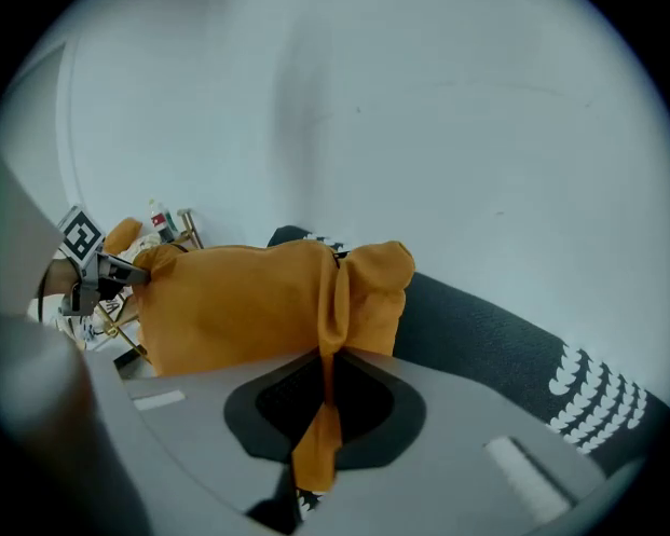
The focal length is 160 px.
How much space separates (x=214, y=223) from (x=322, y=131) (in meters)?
1.00

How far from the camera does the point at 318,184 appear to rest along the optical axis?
0.37m

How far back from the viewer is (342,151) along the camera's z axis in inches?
11.03

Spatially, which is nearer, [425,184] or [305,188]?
[425,184]

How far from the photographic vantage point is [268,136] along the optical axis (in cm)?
42.1

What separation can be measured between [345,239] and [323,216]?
0.297 ft

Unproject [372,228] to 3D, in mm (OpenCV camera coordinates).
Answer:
(75, -80, 317)

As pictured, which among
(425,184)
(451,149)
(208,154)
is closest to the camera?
(451,149)

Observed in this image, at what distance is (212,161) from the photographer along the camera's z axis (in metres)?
0.75

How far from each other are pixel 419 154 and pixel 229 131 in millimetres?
951

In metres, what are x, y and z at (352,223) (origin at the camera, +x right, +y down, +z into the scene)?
(0.038, -0.097, 0.353)

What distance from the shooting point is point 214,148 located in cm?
72.2

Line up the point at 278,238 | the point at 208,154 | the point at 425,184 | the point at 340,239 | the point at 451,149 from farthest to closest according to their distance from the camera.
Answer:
the point at 208,154, the point at 278,238, the point at 340,239, the point at 425,184, the point at 451,149

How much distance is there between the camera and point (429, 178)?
7.85 inches

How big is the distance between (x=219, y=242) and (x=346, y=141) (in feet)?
3.62

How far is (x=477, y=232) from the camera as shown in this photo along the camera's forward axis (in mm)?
183

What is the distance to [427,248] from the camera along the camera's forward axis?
0.25 meters

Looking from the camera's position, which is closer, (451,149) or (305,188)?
(451,149)

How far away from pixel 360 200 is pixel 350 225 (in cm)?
6.8

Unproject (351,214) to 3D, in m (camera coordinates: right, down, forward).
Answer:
(0.035, -0.116, 0.341)

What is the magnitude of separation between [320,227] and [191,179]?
3.149 ft

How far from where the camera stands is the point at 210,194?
2.749 feet

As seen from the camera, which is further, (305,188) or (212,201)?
(212,201)
